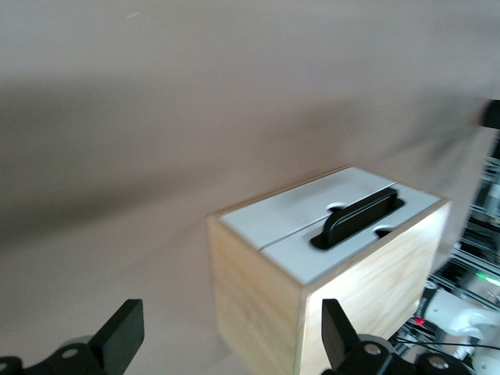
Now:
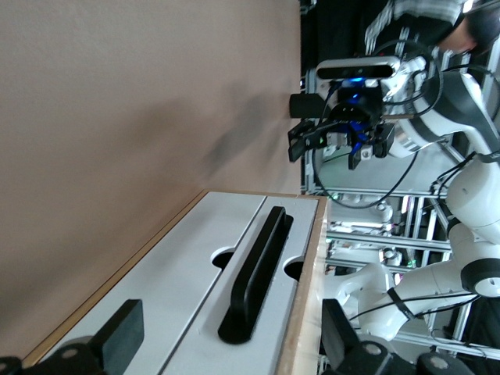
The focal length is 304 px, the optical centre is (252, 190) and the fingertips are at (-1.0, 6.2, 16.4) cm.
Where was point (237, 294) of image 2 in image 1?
[327, 224]
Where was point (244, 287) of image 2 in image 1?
[332, 222]
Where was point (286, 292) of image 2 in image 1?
[365, 241]
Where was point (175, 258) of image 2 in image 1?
[304, 198]
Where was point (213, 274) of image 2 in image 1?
[323, 214]
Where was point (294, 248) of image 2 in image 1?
[390, 221]
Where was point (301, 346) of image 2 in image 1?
[357, 268]
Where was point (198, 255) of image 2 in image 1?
[320, 202]
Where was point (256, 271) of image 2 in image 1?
[346, 218]
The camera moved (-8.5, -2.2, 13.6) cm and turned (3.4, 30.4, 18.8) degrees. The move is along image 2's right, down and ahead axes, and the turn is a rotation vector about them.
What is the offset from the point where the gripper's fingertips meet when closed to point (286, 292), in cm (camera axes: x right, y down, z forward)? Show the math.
Same point in image 1: (365, 241)
Lens distortion: small
With the camera's turn undone = (365, 241) rotated by (-3.4, -30.4, -18.8) degrees = (214, 245)
Shift in x = 214 - 286 = -72 px
Pixels from centre = 214 - 252 = -38 px
Depth = (focal length * move right - pixels from centre * move ahead) / shift = (304 * (-8.5) - (-38) * 13.6) / (-72) = (-2584 - (-516.8)) / (-72) = -2067.2 / (-72) = 28.7 cm
Right of the camera = (x - centre x) * depth / focal length = (286 - 252) * 28.7 / 304 = 3.2 cm
Down from the camera = (y - centre y) * depth / focal length = (292 - 190) * 28.7 / 304 = 9.6 cm
Offset = (right, down, depth) - fingertips = (3.2, 9.6, 28.7) - (-1.0, 6.2, 16.4) = (4.2, 3.4, 12.3) cm
Is that point where the fingertips would close? no
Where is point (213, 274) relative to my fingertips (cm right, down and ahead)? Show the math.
Same point in image 1: (323, 214)
Lens distortion: small
With the camera's turn undone = (323, 214) rotated by (-3.4, -30.4, -18.8) degrees = (168, 235)
Shift in x = 168 - 213 = -45 px
Pixels from centre = 168 - 252 = -84 px
Depth = (focal length * move right - pixels from centre * move ahead) / shift = (304 * (-8.5) - (-84) * 13.6) / (-45) = (-2584 - (-1142.4)) / (-45) = -1441.6 / (-45) = 32.0 cm
Right of the camera = (x - centre x) * depth / focal length = (213 - 252) * 32.0 / 304 = -4.1 cm
Down from the camera = (y - centre y) * depth / focal length = (274 - 190) * 32.0 / 304 = 8.8 cm
Offset = (right, down, depth) - fingertips = (-4.1, 8.8, 32.0) - (-1.0, 6.2, 16.4) = (-3.1, 2.6, 15.6) cm
Is that point where the fingertips would close? no
